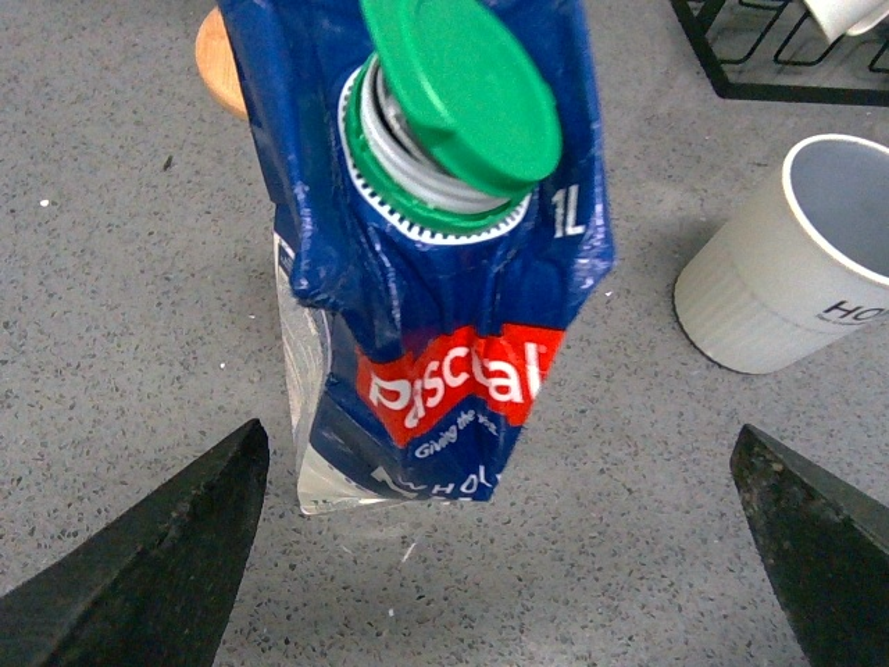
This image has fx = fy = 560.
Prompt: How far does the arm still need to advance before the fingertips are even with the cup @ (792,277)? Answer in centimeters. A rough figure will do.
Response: Roughly 13 cm

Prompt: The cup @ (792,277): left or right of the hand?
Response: Right

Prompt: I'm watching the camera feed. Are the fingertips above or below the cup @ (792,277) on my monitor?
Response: Below

